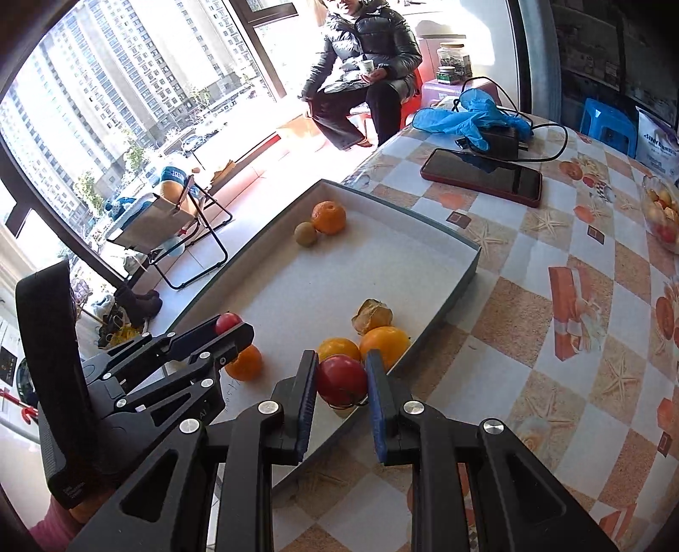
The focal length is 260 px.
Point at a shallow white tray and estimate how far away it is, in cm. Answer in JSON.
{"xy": [298, 296], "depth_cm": 25.7}
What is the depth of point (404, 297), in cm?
22.4
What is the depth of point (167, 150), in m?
1.359
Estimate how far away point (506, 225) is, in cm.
23.3
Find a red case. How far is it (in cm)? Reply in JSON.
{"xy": [425, 175], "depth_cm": 30.2}
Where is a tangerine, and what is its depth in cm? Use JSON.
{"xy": [246, 367], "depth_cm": 20.4}
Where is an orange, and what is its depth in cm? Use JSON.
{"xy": [329, 217], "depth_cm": 26.6}
